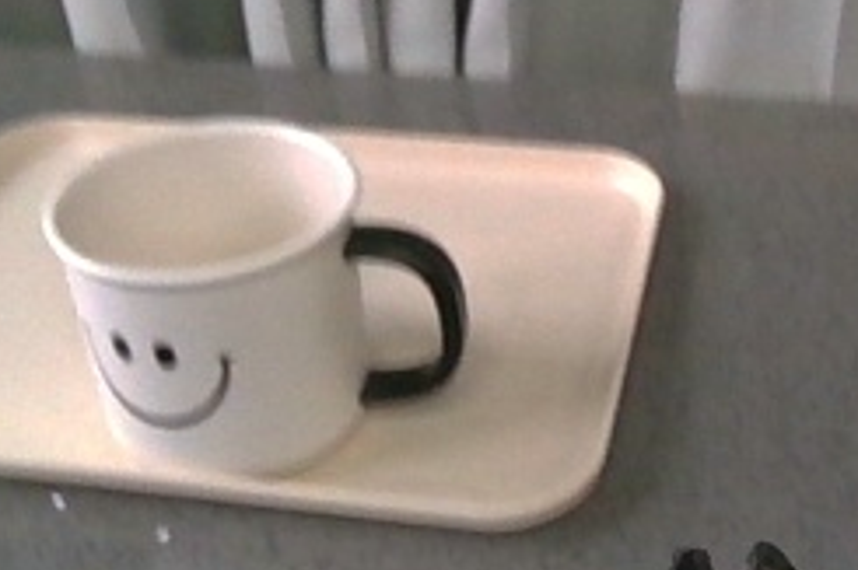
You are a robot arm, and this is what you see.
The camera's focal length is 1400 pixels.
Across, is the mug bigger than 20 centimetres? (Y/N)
N
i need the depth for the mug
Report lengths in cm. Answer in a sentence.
The camera is 40.8 centimetres from the mug.
